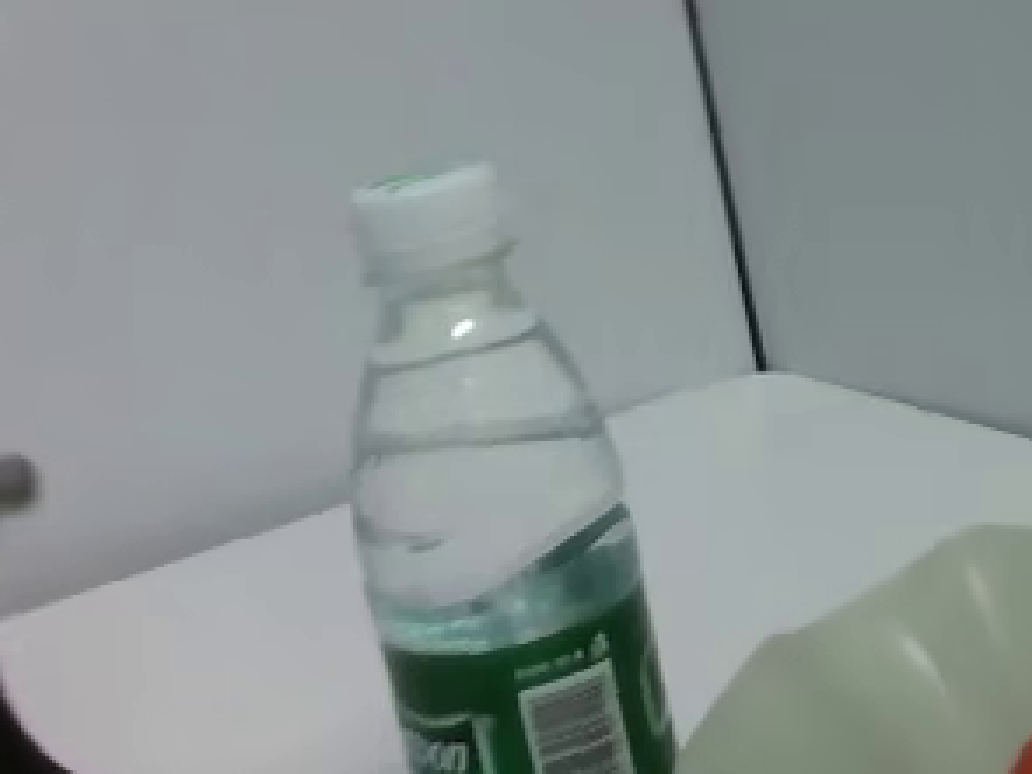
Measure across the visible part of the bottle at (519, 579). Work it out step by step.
Actual size ≈ 5.9 cm
Edge pixels: (373, 612), (639, 552)
Size in pixels = √((639 - 373)² + (612 - 552)²) = 273 px
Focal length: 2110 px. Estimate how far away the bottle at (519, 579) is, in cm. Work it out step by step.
Depth = focal length × actual size / size in pixels = 2110 × 5.9 / 273 = 45.6 cm
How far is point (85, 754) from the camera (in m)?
0.650
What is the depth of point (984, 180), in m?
0.765
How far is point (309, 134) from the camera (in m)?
0.852
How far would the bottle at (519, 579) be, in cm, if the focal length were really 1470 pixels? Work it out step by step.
Depth = focal length × actual size / size in pixels = 1470 × 5.9 / 273 = 31.8 cm
